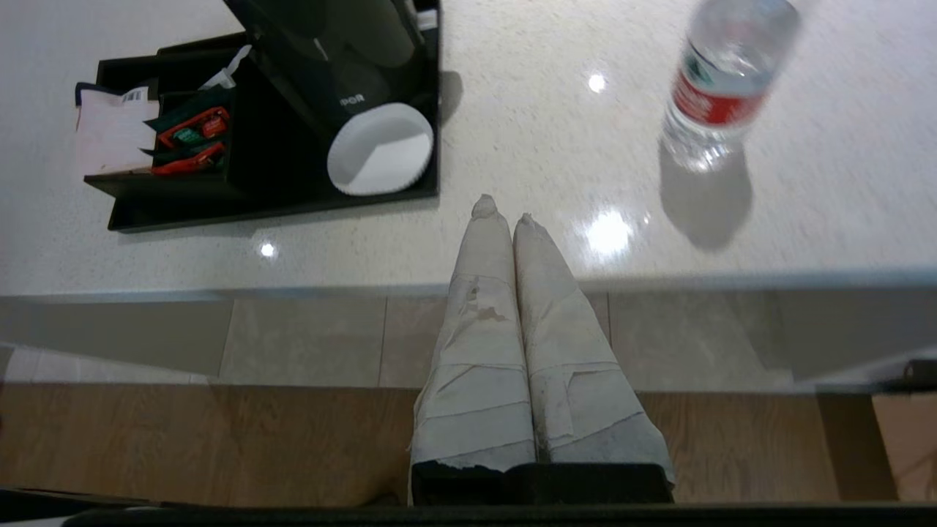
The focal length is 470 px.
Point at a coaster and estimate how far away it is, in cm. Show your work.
Location: (381, 148)
Edge pixels: (327, 169), (432, 134)
Span in pixels = √((432 - 327)² + (169 - 134)²) = 111 px
Real span ≈ 10.6 cm
Depth = focal length · real span / span in pixels = 470 · 10.6 / 111 = 44.9 cm
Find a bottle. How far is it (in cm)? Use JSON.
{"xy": [721, 81], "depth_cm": 28.6}
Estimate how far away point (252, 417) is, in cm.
135.0
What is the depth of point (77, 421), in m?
1.50
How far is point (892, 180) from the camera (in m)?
0.34
